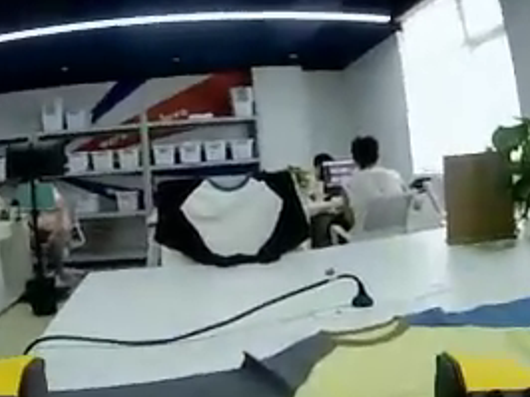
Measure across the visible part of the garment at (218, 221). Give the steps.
True size ≈ 47.1 cm
Opposite edges: (157, 226), (306, 214)
Apparent size = √((306 − 157)² + (226 − 214)²) = 149 px
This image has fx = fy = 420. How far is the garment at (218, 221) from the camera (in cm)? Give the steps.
Depth = focal length × true size / apparent size = 420 × 47.1 / 149 = 132.8 cm
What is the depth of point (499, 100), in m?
3.022
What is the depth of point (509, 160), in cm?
101.0
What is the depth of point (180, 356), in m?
0.526
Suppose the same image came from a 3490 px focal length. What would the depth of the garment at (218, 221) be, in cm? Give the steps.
Depth = focal length × true size / apparent size = 3490 × 47.1 / 149 = 1103.2 cm
